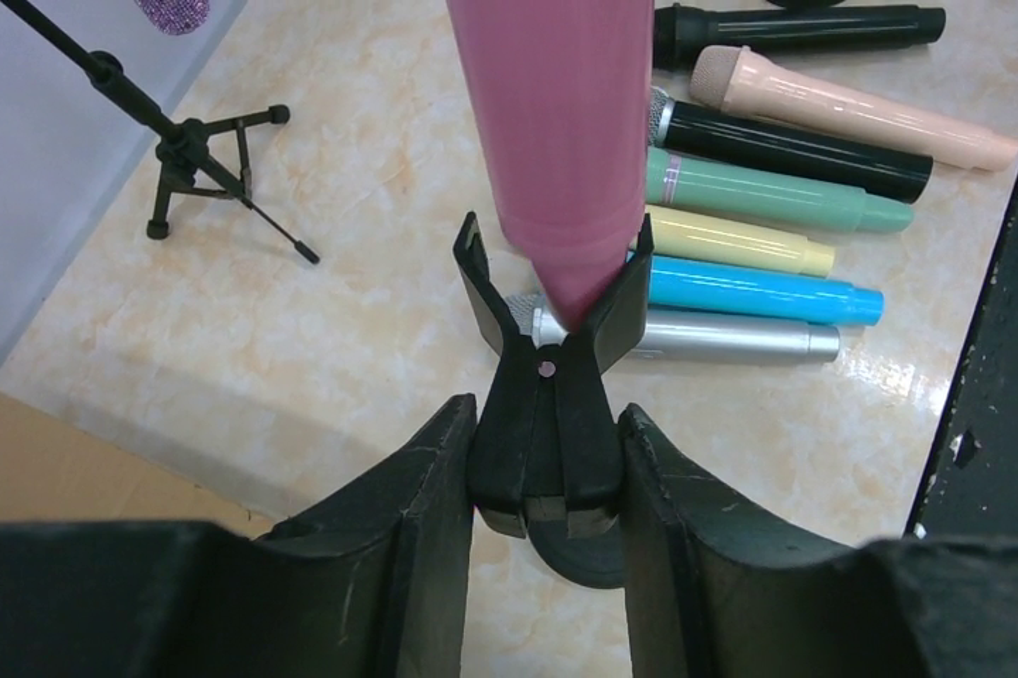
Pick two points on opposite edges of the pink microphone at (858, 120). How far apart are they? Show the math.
Actual span ≈ 23.3 cm
Edge pixels: (695, 67), (1003, 168)
Span in pixels = √((1003 − 695)² + (168 − 67)²) = 324 px
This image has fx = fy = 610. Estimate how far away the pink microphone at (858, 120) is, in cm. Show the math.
Depth = focal length × actual span ÷ span in pixels = 610 × 23.3 ÷ 324 = 43.9 cm
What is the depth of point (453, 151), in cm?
52.2
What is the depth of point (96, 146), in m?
0.56
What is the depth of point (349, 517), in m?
0.08
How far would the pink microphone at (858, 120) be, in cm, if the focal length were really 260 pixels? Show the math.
Depth = focal length × actual span ÷ span in pixels = 260 × 23.3 ÷ 324 = 18.7 cm
